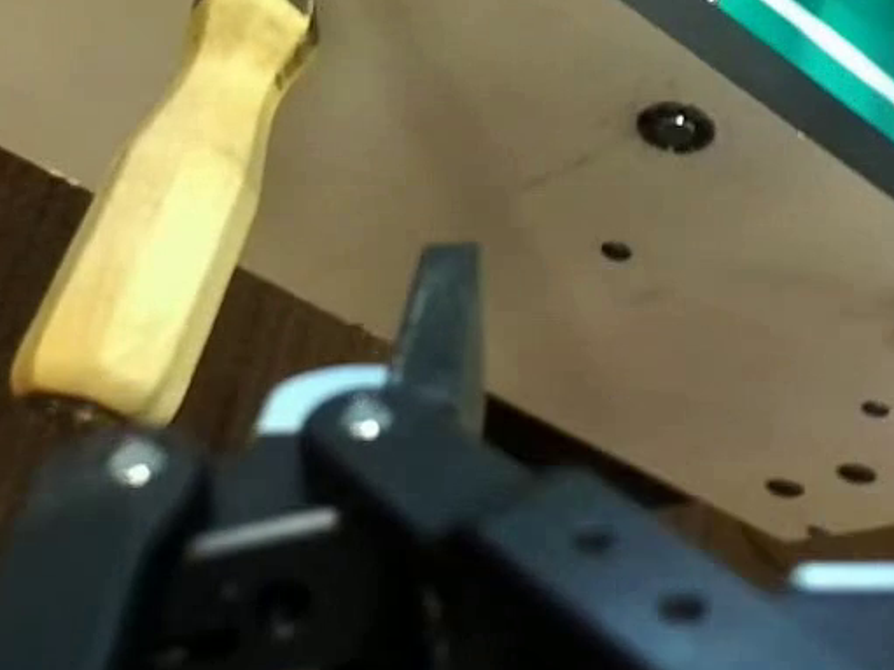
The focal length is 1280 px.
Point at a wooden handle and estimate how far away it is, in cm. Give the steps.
Position in the image: (126, 315)
Edge pixels: (111, 170), (247, 233)
Apparent size = √((247 − 111)² + (233 − 170)²) = 150 px
Physical size ≈ 3.6 cm
Distance = focal length × physical size ÷ apparent size = 1280 × 3.6 ÷ 150 = 30.7 cm
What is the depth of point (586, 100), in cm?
44.8
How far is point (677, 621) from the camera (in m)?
0.08
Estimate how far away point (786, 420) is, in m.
0.64
